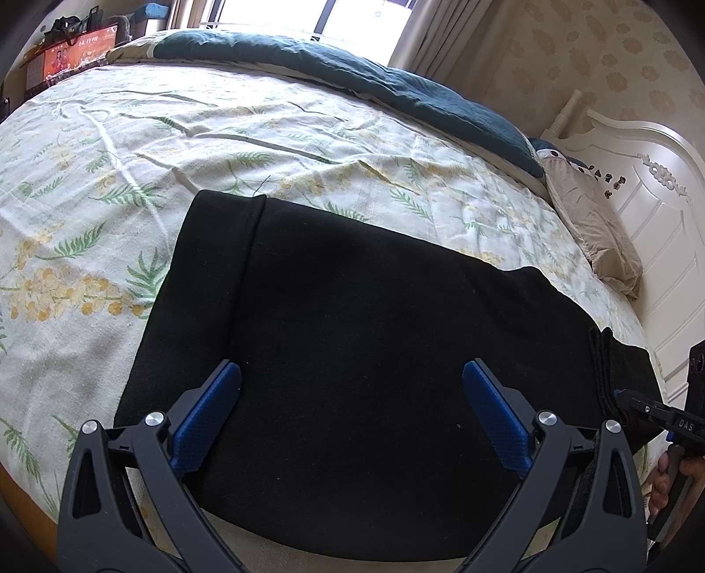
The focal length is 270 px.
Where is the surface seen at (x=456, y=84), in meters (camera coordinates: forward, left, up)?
(1.101, -0.568, 1.098)

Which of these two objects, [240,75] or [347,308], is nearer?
[347,308]

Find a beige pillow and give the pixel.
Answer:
(591, 229)

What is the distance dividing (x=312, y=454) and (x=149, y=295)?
0.107m

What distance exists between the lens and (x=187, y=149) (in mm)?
196

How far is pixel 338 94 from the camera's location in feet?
1.710

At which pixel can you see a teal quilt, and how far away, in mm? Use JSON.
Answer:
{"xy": [353, 75], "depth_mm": 513}

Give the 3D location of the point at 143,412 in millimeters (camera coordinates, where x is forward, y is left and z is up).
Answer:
(72, 80, -48)

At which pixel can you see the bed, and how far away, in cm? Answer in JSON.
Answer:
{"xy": [132, 176], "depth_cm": 14.2}

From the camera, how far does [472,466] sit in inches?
3.78

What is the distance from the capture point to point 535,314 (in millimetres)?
192

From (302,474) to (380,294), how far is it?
0.089 meters

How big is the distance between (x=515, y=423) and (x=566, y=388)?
0.508ft

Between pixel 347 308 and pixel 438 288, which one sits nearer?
pixel 347 308

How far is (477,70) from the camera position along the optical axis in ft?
3.328

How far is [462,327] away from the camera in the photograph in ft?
0.471

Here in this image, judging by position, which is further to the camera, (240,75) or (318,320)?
(240,75)

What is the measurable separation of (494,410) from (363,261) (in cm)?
9.3

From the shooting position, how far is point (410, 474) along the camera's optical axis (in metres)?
0.090

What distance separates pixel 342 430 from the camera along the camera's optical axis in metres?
0.095

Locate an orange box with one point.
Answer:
(79, 53)
